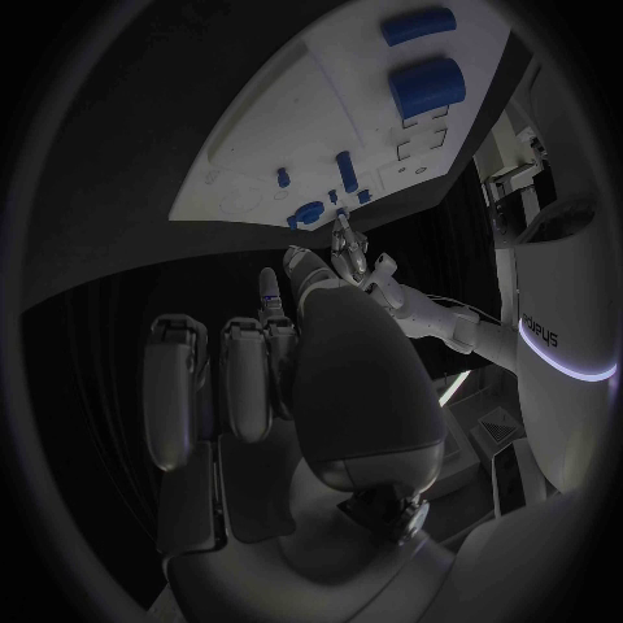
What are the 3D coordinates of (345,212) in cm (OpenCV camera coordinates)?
(9.6, -19.8, 40.5)

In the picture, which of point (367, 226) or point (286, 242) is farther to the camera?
point (367, 226)

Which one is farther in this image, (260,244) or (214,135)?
(260,244)

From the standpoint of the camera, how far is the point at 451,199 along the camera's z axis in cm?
97.5

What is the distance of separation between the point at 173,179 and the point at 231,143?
3.28 inches

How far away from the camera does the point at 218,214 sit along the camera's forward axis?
8.92 inches

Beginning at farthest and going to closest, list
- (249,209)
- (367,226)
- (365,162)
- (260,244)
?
1. (367,226)
2. (260,244)
3. (249,209)
4. (365,162)

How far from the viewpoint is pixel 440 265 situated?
45.24 inches

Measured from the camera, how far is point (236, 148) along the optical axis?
0.12m

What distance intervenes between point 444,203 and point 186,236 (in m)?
1.59

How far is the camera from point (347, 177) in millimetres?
170

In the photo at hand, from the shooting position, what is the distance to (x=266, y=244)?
0.48 m

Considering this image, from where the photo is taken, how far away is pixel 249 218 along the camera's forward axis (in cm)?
28.2

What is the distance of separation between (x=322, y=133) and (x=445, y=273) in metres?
1.50

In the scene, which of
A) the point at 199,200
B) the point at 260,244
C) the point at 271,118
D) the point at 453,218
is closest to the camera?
the point at 271,118

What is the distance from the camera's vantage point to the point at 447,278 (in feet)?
3.74

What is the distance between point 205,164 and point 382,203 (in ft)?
1.46

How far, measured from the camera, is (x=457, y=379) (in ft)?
4.60

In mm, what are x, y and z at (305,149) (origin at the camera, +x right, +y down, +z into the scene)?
(-2, -129, 147)

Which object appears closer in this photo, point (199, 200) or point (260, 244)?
point (199, 200)

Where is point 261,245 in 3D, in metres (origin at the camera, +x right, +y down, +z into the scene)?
(-0.131, -0.146, 0.468)

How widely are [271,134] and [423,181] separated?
1.187ft

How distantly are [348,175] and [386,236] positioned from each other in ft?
3.68
